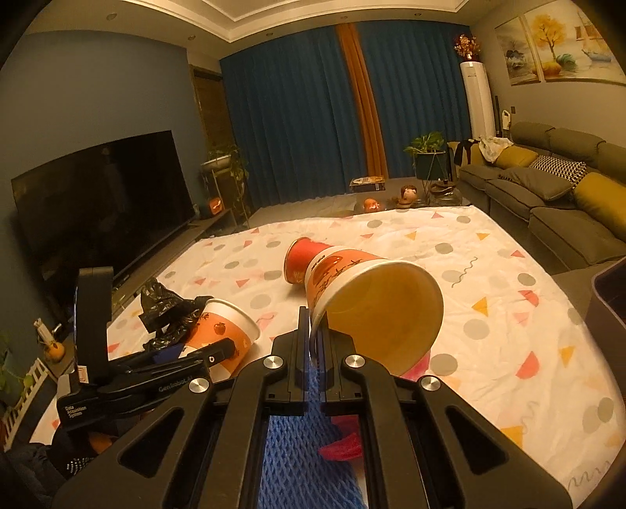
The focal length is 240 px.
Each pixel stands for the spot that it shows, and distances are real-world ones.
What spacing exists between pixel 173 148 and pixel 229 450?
2142 mm

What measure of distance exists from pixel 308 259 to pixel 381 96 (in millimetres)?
3031

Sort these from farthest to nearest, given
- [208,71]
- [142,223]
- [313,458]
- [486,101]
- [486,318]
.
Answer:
[208,71] > [486,101] > [142,223] > [486,318] > [313,458]

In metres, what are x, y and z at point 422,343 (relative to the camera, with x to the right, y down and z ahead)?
(0.066, 0.052, 0.128)

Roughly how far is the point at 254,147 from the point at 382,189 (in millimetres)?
2152

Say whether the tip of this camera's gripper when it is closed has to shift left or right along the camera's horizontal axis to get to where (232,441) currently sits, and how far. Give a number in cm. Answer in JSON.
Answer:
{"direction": "left", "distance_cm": 2.2}

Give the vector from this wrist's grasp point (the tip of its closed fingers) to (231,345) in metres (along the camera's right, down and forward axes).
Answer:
(-0.075, 0.047, 0.076)

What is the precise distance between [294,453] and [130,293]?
1.337 m

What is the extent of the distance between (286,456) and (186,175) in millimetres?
2378

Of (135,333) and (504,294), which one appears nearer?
(504,294)

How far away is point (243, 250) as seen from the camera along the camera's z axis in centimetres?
51.8

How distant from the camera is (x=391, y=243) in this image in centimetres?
40.7

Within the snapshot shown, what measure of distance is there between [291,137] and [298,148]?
17.7 cm

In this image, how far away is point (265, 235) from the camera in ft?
1.869

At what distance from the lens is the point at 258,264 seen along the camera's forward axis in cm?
44.2

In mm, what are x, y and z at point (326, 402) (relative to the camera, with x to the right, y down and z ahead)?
(5, 47, 67)

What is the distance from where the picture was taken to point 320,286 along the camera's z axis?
122 millimetres

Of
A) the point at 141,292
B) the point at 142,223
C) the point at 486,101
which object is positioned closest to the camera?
the point at 141,292

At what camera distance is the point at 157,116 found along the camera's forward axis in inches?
61.00

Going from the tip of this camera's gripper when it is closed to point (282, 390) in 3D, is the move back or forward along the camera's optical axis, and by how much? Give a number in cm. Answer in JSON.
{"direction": "back", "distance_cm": 5.7}

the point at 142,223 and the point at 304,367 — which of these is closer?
the point at 304,367

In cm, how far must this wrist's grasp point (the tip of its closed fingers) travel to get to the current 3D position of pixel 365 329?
4.4

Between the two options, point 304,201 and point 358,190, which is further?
point 304,201

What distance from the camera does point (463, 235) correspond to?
1.227 ft

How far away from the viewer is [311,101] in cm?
261.4

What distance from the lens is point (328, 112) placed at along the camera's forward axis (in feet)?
8.706

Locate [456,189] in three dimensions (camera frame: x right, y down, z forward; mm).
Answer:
(547, -254, 777)
